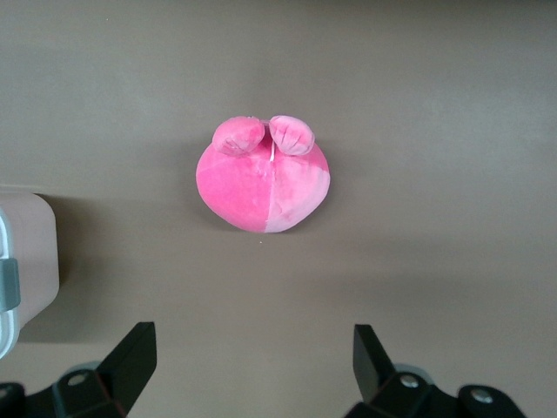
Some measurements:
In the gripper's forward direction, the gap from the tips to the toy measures 25 cm.
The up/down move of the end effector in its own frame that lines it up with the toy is 6 cm up.
